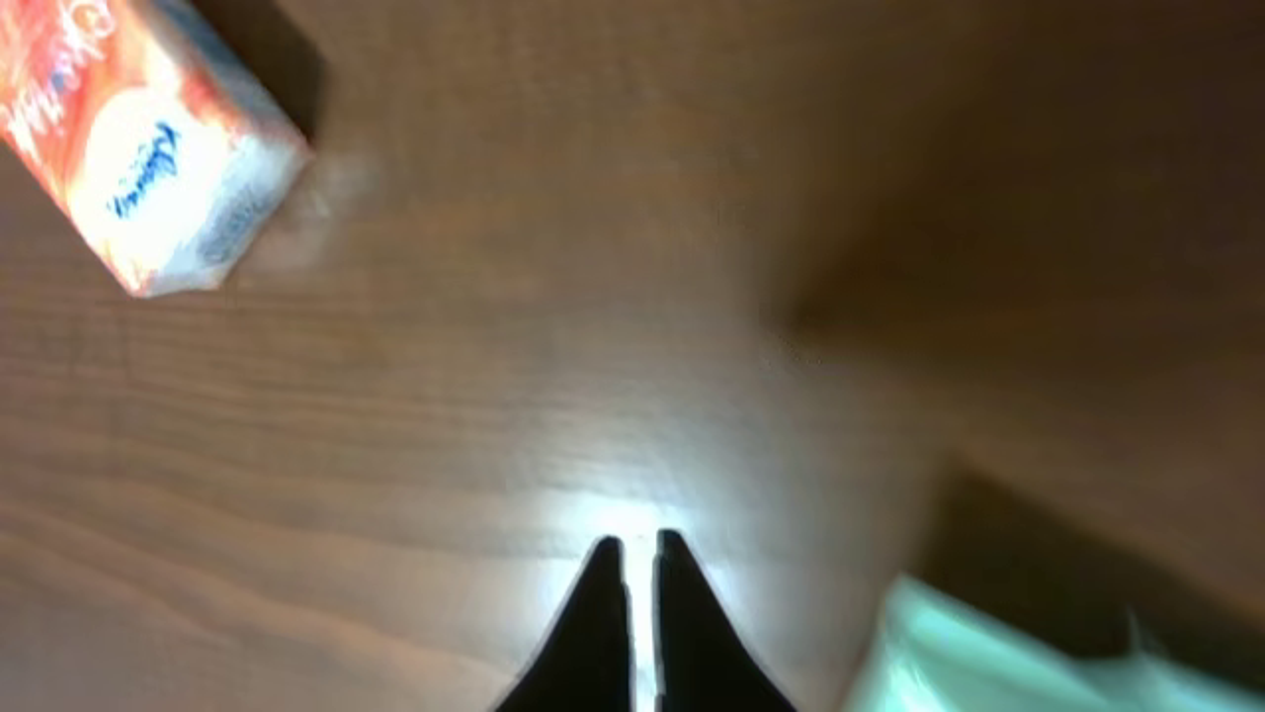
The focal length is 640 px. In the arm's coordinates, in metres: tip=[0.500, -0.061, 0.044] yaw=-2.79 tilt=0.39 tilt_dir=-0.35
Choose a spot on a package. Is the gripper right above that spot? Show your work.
Package: at (151, 135)
Where the gripper would land: (694, 473)
Gap right in the image ≈ -0.117 m
Gap up in the image ≈ 0.072 m
Image right, in the arm's axes = (cos(yaw), sin(yaw)) = (cos(-2.79), sin(-2.79)) = (-0.939, -0.344)
Image up, in the arm's axes = (-sin(yaw), cos(yaw)) = (0.344, -0.939)
Move = gap right × image right + gap up × image up = -0.117 × (-0.939, -0.344) + 0.072 × (0.344, -0.939) = (0.135, -0.027) m
New position = tip + move = (0.500, -0.061) + (0.135, -0.027) = (0.635, -0.088) m
Length of the move = √(0.135² + (-0.027)²) = 0.138 m
Lined up (within 0.02 m)? 0.138 ≥ 0.02, so no
